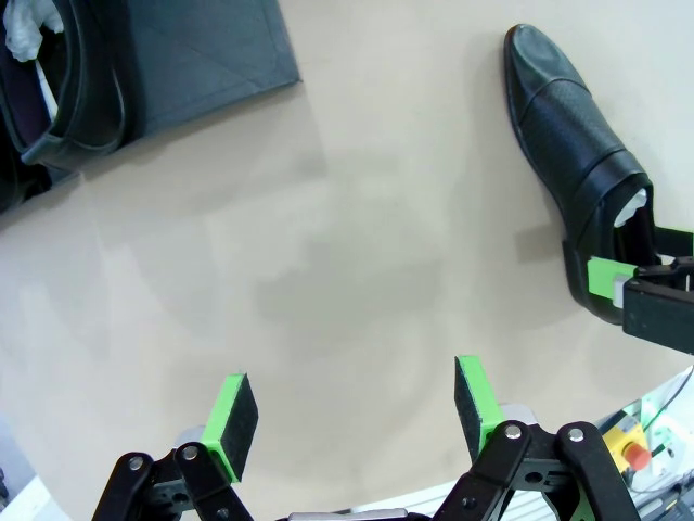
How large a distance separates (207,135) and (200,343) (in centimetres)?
18.4

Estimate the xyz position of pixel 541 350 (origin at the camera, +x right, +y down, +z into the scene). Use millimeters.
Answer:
(190, 82, 349)

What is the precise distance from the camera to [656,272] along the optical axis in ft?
0.575

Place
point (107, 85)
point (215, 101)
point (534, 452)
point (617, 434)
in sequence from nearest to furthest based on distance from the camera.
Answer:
point (534, 452), point (107, 85), point (215, 101), point (617, 434)

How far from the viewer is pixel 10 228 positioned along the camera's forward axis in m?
0.309

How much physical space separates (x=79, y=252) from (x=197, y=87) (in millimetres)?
205

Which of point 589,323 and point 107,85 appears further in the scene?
point 589,323

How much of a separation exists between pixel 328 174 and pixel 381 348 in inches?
6.19

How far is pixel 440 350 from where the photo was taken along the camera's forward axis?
0.344m

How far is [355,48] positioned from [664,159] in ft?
1.156

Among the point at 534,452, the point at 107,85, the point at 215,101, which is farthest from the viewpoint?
the point at 215,101

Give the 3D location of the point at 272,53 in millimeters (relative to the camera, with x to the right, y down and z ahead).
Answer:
(-51, -145, 239)

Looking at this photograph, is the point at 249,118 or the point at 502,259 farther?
the point at 502,259

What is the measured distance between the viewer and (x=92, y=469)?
354 mm

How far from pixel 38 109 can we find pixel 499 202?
1.188ft

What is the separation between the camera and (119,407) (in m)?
0.342

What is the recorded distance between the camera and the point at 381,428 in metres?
0.354

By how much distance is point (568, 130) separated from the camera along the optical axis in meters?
0.263

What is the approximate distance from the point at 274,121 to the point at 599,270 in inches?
10.58

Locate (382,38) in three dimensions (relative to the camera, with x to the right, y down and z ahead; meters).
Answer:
(0.029, -0.196, 0.301)

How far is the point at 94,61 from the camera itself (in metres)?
0.175

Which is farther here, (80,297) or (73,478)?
(73,478)

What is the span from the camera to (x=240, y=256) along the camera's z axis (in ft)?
1.065
